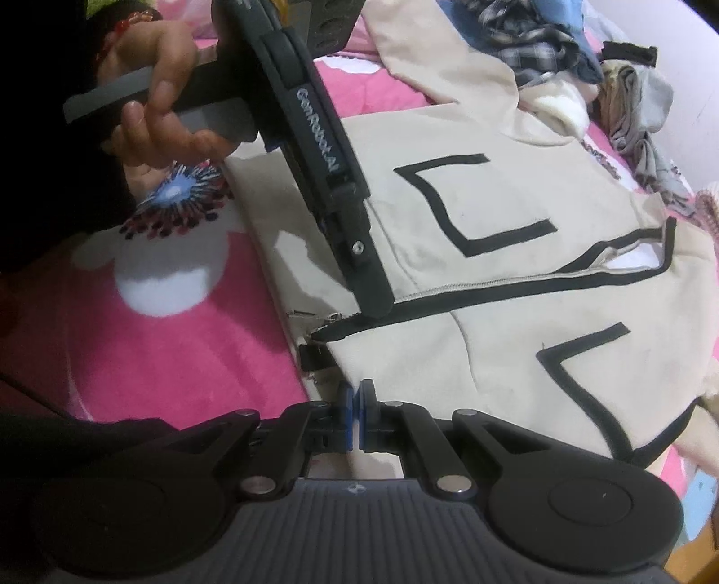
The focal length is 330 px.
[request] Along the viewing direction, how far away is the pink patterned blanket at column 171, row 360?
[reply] 18.3 centimetres from the camera.
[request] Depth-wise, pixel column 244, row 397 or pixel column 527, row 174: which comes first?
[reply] Pixel column 244, row 397 is the nearer one.
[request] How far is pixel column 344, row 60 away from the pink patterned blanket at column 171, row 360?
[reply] They're about 52.0 centimetres apart.
